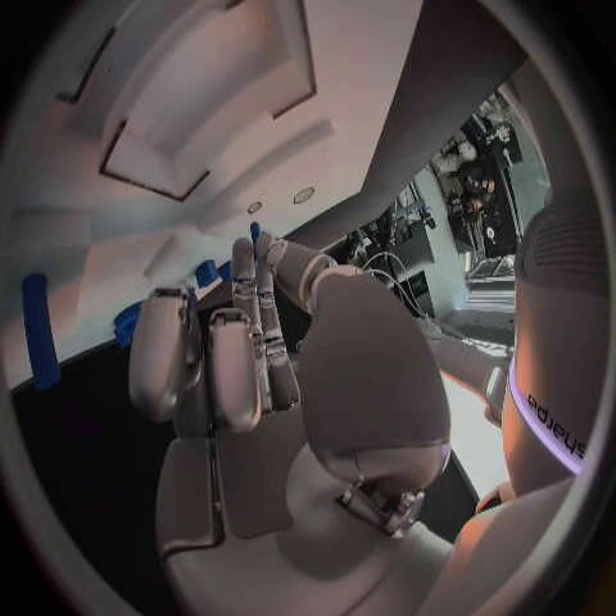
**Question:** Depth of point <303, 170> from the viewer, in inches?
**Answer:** 4.7

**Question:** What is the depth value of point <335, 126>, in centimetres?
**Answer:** 8.8

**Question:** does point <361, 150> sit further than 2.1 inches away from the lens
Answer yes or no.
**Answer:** Yes.

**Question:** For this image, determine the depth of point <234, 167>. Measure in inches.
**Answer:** 3.2

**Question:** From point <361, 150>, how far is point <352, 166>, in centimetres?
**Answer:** 2.1

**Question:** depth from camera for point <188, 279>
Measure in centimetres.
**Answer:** 17.2

